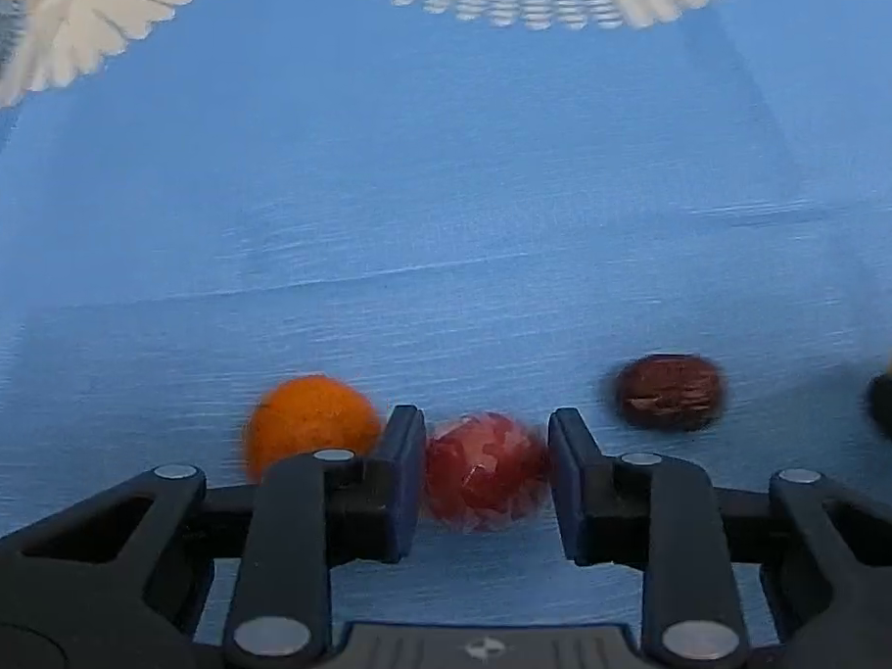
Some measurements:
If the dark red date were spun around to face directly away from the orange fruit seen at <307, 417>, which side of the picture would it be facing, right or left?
right
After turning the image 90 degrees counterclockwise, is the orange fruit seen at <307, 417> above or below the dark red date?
below
